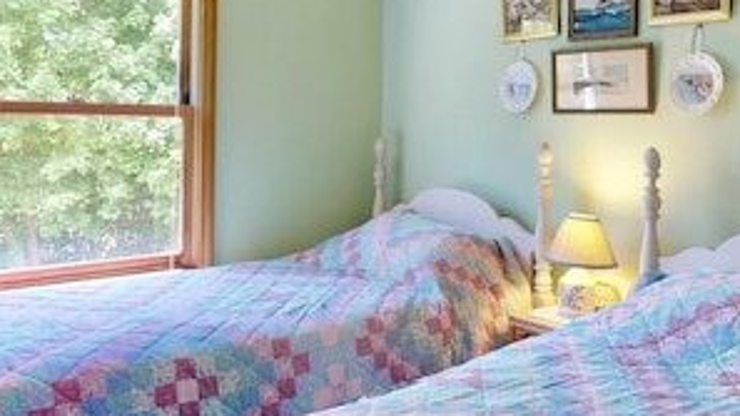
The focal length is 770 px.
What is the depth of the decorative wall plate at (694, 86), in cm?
261.7
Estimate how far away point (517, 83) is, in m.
3.270
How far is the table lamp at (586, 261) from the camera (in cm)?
281.2
